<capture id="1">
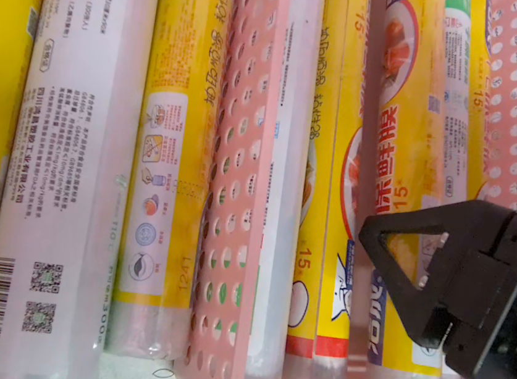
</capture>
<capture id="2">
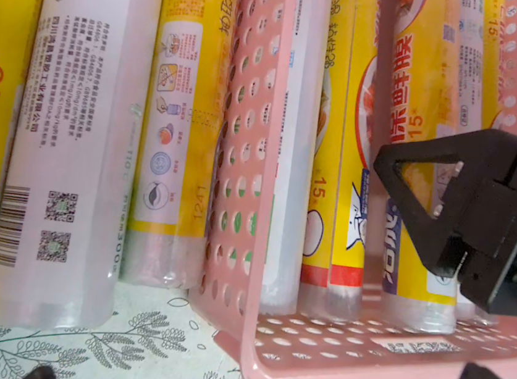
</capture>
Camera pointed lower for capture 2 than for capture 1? Yes.
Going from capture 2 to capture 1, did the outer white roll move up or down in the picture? Down.
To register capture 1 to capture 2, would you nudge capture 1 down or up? Up.
